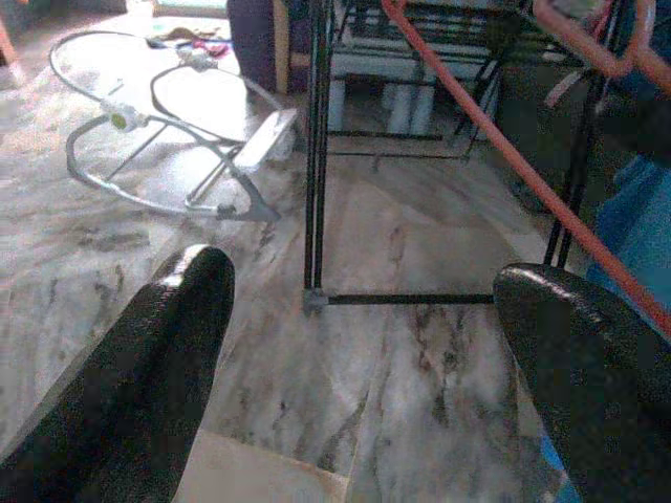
Compare the depth of the surface at <540, 483> and the surface at <250, 170>; which is closer to the camera? Answer in a sentence.

Between the surface at <540, 483> and the surface at <250, 170>, the one that comes first in depth is the surface at <540, 483>.

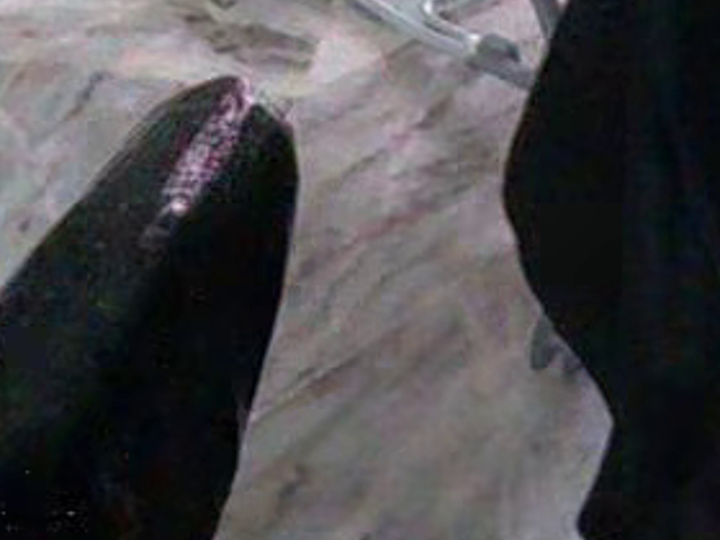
Compare the depth of the surface at <492, 538> and the surface at <83, 145>; which is closer to the camera? Answer in a sentence.

Between the surface at <492, 538> and the surface at <83, 145>, the one that comes first in depth is the surface at <492, 538>.

